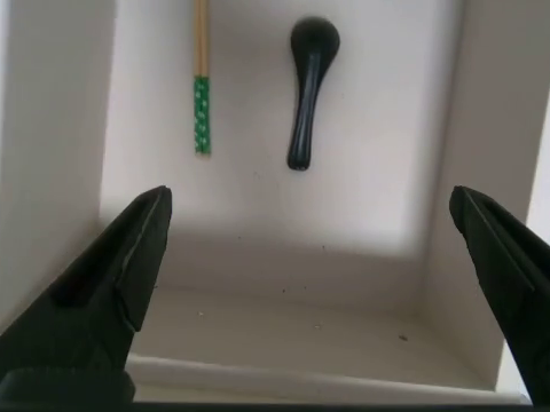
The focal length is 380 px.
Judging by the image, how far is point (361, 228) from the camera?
0.33 meters

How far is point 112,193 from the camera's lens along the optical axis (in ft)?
1.17

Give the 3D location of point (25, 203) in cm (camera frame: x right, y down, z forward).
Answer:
(-17.2, -0.2, 26.1)

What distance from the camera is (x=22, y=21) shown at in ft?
0.78

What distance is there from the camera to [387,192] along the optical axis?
32.9cm

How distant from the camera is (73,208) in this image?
318 mm

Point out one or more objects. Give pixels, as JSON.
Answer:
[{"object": "chopsticks", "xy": [198, 80]}, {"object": "black spoon", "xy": [305, 97]}]

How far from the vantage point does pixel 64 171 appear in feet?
0.98

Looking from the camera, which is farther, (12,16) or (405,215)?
(405,215)

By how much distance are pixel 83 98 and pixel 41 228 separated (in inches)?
4.32

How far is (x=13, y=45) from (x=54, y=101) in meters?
0.05

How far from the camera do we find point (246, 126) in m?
0.30

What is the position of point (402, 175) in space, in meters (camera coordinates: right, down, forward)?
(0.115, -0.027, 0.330)

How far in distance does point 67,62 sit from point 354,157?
0.786 ft

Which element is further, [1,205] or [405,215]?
[405,215]

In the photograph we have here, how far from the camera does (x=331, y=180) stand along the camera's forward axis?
1.066 ft

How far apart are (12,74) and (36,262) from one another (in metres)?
0.13
